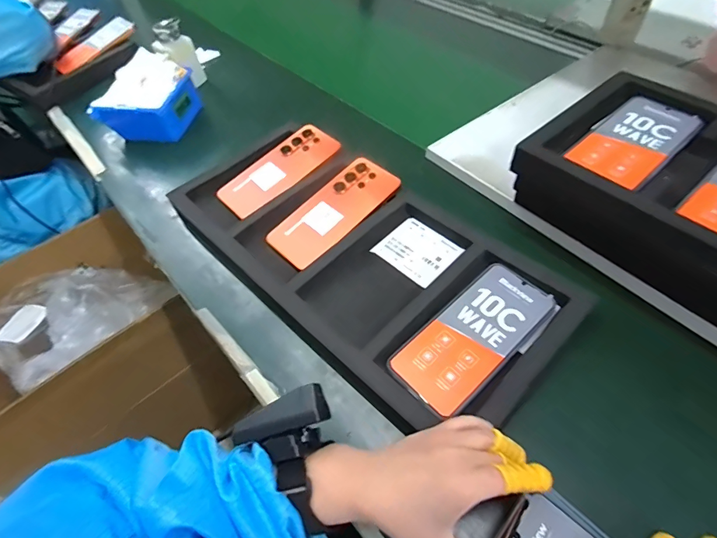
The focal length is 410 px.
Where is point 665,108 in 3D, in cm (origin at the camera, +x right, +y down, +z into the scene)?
(34.8, -18.2, 45.7)

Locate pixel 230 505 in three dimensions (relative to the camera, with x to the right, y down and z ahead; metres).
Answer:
(-0.084, 0.155, 0.269)

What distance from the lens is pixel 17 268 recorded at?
2.841 ft

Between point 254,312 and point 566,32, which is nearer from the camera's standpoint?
point 254,312

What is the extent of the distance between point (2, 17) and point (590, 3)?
1.116m

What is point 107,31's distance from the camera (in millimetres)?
845

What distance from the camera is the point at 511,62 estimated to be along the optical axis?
87.0 centimetres

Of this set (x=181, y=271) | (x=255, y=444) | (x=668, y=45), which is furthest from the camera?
(x=668, y=45)

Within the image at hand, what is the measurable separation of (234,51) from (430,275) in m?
0.669

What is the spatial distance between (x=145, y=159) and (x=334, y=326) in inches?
19.36

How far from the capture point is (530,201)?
1.579ft

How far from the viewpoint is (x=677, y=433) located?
1.171ft

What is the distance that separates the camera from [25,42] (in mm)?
745

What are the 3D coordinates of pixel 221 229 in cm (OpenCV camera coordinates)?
(-17.0, -4.9, 50.9)

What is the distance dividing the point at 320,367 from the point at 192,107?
1.720ft

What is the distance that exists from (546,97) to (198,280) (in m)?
0.580

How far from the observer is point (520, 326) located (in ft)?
1.311

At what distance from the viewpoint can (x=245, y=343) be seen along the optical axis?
1.474ft

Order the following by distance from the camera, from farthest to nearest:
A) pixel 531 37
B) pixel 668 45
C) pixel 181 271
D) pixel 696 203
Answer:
pixel 531 37 > pixel 668 45 > pixel 181 271 > pixel 696 203

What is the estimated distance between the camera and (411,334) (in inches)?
16.08

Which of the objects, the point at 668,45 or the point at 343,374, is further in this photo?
the point at 668,45

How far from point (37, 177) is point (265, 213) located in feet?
2.303

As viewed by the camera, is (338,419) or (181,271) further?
(181,271)
